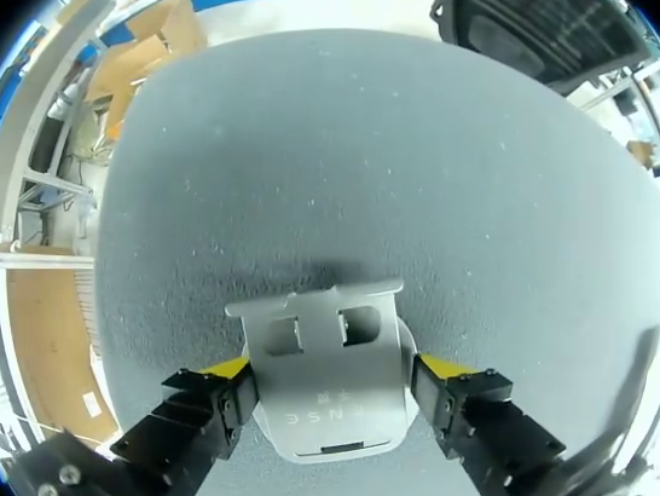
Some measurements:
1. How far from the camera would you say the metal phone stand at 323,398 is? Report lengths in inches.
Approx. 3 inches.
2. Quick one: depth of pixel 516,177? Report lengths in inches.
Approx. 5 inches.
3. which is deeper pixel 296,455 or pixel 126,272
Pixel 126,272.
